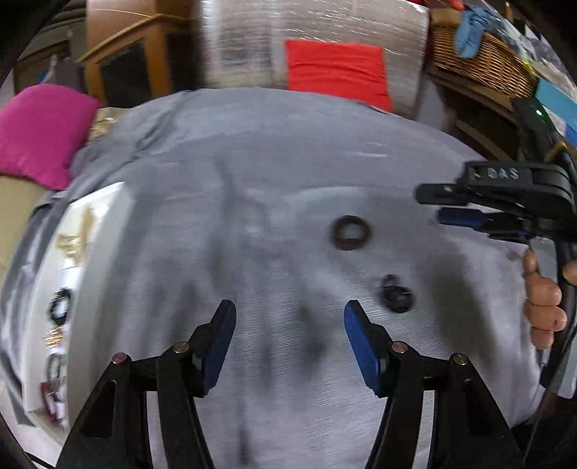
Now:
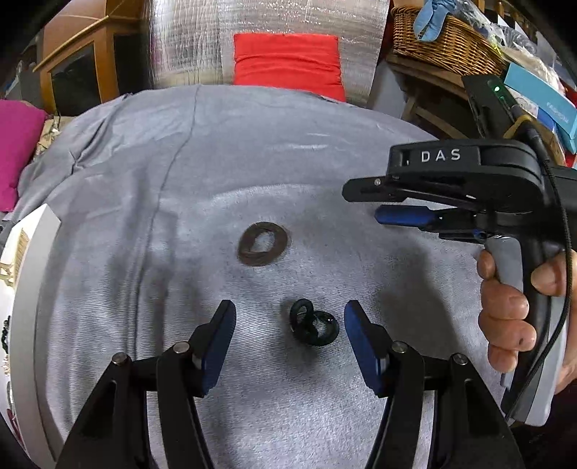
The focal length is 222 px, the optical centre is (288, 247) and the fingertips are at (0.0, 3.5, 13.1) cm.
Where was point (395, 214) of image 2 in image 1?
[454, 216]
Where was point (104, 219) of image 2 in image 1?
[185, 203]
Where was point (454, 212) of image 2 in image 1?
[503, 216]
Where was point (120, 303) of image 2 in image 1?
[222, 276]
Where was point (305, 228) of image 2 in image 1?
[383, 223]
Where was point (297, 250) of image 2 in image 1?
[378, 239]
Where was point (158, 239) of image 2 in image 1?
[250, 223]
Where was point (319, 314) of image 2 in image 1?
[399, 289]
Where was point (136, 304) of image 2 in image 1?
[239, 277]
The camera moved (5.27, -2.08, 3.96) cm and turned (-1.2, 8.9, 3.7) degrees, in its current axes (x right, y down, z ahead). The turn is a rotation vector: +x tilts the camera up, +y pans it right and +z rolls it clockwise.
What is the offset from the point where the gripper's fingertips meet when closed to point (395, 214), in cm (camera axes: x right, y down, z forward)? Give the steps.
Same point in image 1: (454, 216)
Lens distortion: too large to triangulate
Depth ≈ 18.3 cm
Right of the camera ≈ 9.7 cm
Down from the camera ≈ -3.0 cm
From the fingertips = (right, down, depth) - fingertips = (9.7, -3.0, 18.3) - (0.0, 3.5, 13.1) = (9.7, -6.5, 5.2) cm
Would the fingertips close on that exact spot? no
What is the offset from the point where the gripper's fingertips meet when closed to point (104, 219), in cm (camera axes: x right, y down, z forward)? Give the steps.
Same point in image 1: (185, 203)
Lens distortion: too large to triangulate
Depth ≈ 20.6 cm
Right of the camera ≈ -23.1 cm
Down from the camera ≈ -3.5 cm
From the fingertips = (right, down, depth) - fingertips = (-23.1, -3.5, 20.6) - (0.0, 3.5, 13.1) = (-23.1, -7.0, 7.5) cm
Would the fingertips close on that exact spot? no
